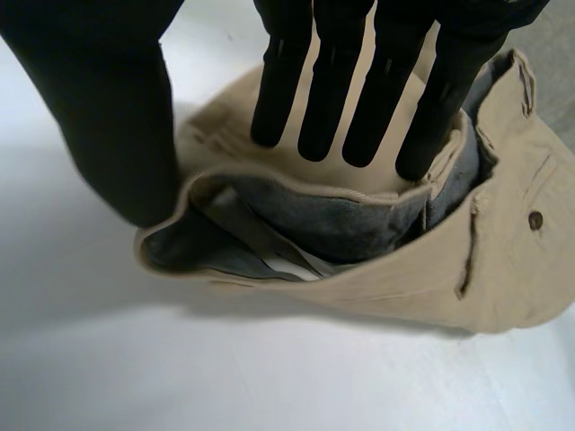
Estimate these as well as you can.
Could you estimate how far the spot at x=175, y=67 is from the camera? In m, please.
Approx. 0.211m
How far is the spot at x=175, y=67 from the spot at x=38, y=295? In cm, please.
Approx. 14.7cm
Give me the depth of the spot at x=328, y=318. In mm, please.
Approx. 184mm
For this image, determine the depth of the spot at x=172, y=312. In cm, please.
Approx. 14.4cm
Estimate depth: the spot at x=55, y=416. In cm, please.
Approx. 11.8cm
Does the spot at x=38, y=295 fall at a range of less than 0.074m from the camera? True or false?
False
